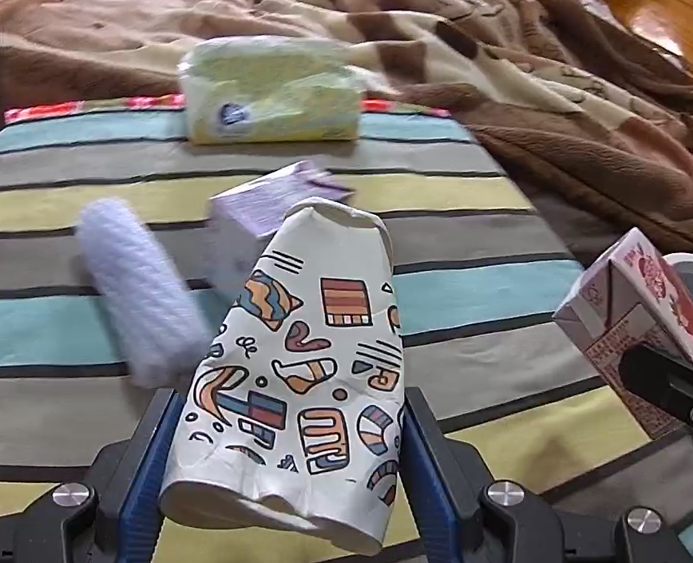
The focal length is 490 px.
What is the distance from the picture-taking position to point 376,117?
1.417 ft

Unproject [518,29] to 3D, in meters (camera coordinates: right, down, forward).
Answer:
(0.418, -0.581, 0.995)

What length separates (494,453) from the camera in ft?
0.70

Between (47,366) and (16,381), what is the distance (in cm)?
1.7

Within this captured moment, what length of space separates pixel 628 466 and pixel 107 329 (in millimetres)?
279

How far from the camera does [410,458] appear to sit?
9.9cm

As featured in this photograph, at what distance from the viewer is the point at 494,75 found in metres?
0.72

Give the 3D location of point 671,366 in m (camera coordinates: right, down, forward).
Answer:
(0.114, 0.030, 0.142)

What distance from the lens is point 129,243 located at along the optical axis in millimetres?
218

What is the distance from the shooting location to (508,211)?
0.37m

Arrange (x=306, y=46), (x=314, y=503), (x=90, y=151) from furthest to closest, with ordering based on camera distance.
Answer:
(x=306, y=46) > (x=90, y=151) > (x=314, y=503)

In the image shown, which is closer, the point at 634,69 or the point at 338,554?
the point at 338,554

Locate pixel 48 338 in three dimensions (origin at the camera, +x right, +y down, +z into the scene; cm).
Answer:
(-14.2, 2.9, 20.4)

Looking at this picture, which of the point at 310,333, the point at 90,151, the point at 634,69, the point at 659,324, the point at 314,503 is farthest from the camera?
the point at 634,69

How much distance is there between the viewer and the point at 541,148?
563 mm

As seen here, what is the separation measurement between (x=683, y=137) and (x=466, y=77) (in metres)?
0.52

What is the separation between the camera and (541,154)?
563 millimetres

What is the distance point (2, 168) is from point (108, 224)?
0.15 meters

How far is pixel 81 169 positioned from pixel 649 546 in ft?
1.16

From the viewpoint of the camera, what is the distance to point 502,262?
0.32 metres

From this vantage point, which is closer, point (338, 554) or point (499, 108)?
point (338, 554)

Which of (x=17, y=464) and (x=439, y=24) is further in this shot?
(x=439, y=24)

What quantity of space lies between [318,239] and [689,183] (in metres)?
0.83
